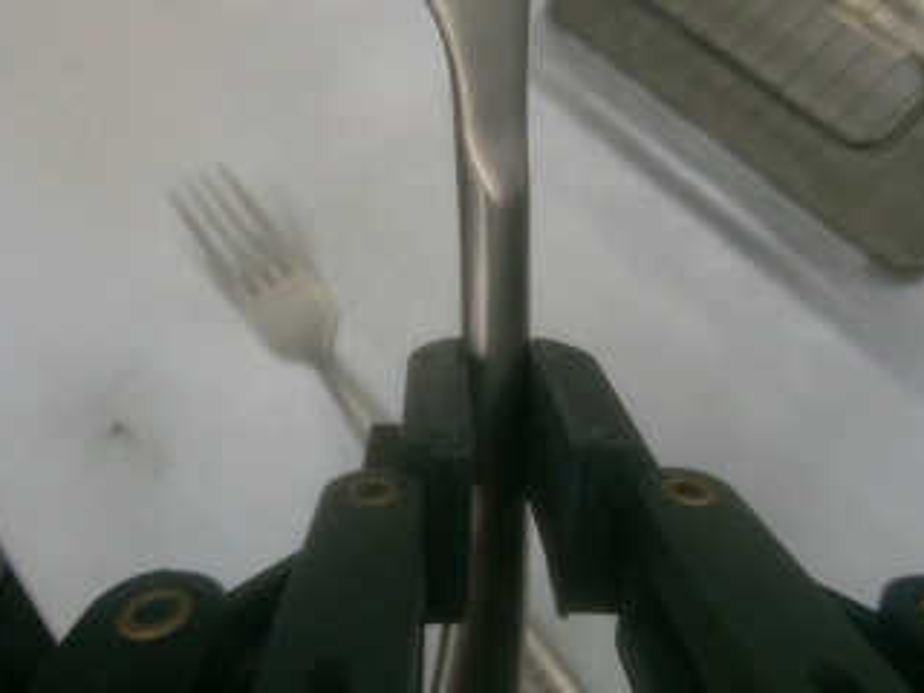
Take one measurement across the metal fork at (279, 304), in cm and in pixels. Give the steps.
True size ~ 2.5 cm
Edge pixels: (254, 326), (315, 273)
Size in pixels = sqrt((315 - 254)**2 + (326 - 273)**2) = 81 px
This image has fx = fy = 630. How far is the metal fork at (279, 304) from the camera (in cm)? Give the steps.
Depth = focal length * true size / size in pixels = 630 * 2.5 / 81 = 19.4 cm
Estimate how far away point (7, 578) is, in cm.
18.6
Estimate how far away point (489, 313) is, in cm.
8.6
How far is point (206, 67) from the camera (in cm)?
22.7
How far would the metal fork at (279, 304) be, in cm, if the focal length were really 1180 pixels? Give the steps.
Depth = focal length * true size / size in pixels = 1180 * 2.5 / 81 = 36.4 cm
